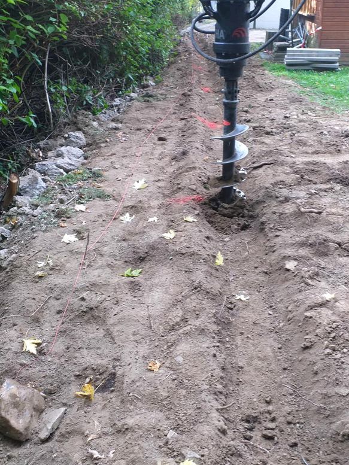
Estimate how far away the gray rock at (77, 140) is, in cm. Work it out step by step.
Edges: (66, 140), (86, 140)
Actual span ≈ 31.8 cm
Apparent span = 86 - 66 = 20 px
Focal length ≈ 440 px
Depth = focal length · actual span / apparent span = 440 · 31.8 / 20 = 699.6 cm
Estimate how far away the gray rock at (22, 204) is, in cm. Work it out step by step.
Edges: (13, 201), (30, 201)
Actual span ≈ 19.7 cm
Apparent span = 30 - 13 = 17 px
Depth = focal length · actual span / apparent span = 440 · 19.7 / 17 = 509.9 cm
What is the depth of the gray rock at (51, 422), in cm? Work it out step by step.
Edges: (61, 407), (41, 442)
Actual span ≈ 24.7 cm
Apparent span = √((61 - 41)² + (442 - 407)²) = 40 px
Depth = focal length · actual span / apparent span = 440 · 24.7 / 40 = 271.7 cm
